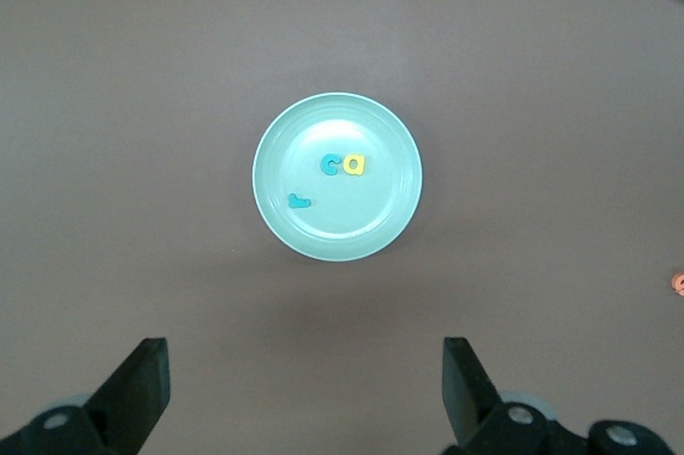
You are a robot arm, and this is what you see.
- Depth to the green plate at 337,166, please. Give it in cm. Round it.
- around 56 cm
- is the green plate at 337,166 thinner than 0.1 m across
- no
